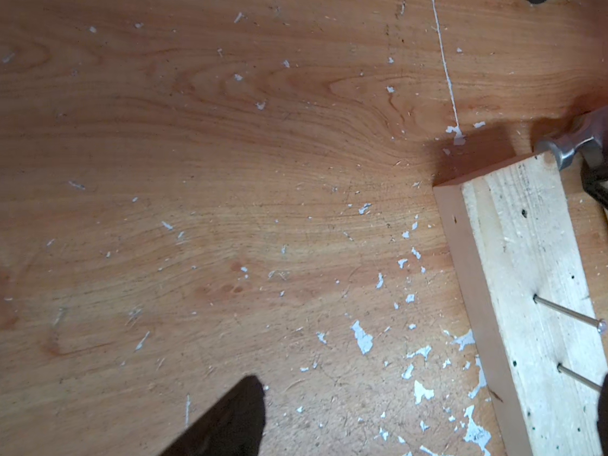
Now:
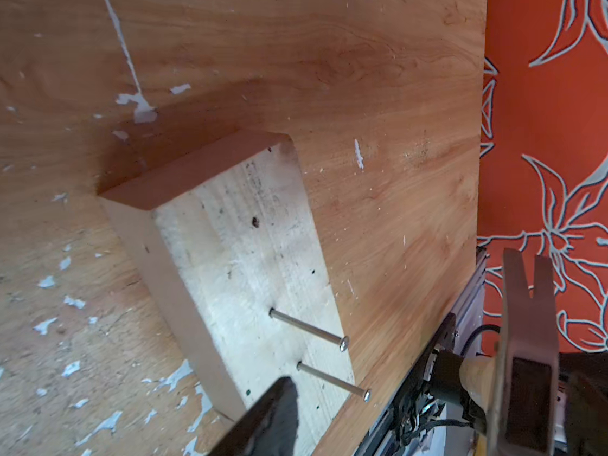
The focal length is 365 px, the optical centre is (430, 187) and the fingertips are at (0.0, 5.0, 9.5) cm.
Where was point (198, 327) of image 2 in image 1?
[482, 284]
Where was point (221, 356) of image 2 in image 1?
[496, 316]
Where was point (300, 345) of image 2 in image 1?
[560, 345]
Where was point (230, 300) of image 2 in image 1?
[504, 270]
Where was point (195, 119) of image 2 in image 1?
[487, 145]
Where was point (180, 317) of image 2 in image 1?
[470, 279]
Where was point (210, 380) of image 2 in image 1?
[486, 349]
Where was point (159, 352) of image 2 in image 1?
[455, 313]
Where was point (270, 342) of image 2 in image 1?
[533, 326]
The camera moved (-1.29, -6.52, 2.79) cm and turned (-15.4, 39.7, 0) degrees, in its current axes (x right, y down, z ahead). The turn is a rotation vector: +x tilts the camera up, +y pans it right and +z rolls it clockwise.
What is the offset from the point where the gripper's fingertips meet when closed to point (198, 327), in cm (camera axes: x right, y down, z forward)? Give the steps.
Match in image 1: (482, 284)
Lens distortion: small
With the camera's turn undone = (482, 284) rotated by (15.4, -39.7, 0) degrees = (207, 187)
Shift in y = 187 - 327 = -140 px
Pixels from centre = 187 - 187 = 0 px
Depth = (focal length * move down - pixels from centre * move ahead) / shift = (365 * (-6.52) - 0 * 2.79) / (-140) = (-2379.8 - 0) / (-140) = -2379.8 / (-140) = 17.0 cm
Right of the camera: about -10.8 cm
Down from the camera: about 6.1 cm
Offset = (right, down, depth) - fingertips = (-10.8, 6.1, 17.0) - (0.0, 5.0, 9.5) = (-10.8, 1.1, 7.5) cm
Between the fingers? no
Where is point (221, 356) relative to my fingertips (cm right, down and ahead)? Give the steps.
Match in image 1: (496, 316)
Lens distortion: small
With the camera's turn undone = (496, 316) rotated by (15.4, -39.7, 0) degrees = (226, 218)
Shift in y = 218 - 356 = -138 px
Pixels from centre = 218 - 187 = 31 px
Depth = (focal length * move down - pixels from centre * move ahead) / shift = (365 * (-6.52) - 31 * 2.79) / (-138) = (-2379.8 - 86.49) / (-138) = -2466.29 / (-138) = 17.9 cm
Right of the camera: about -10.3 cm
Down from the camera: about 7.8 cm
Offset = (right, down, depth) - fingertips = (-10.3, 7.8, 17.9) - (0.0, 5.0, 9.5) = (-10.3, 2.8, 8.4) cm
Between the fingers? no
